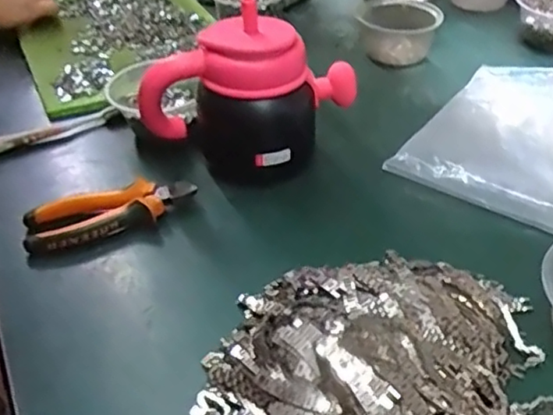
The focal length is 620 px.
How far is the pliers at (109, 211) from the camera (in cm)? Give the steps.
Opposite edges: (27, 233), (197, 187)
Real span across the view ≈ 16.3 cm
Apparent span = √((197 - 27)² + (233 - 187)²) = 176 px
Distance = focal length × real span / apparent span = 620 × 16.3 / 176 = 57.4 cm
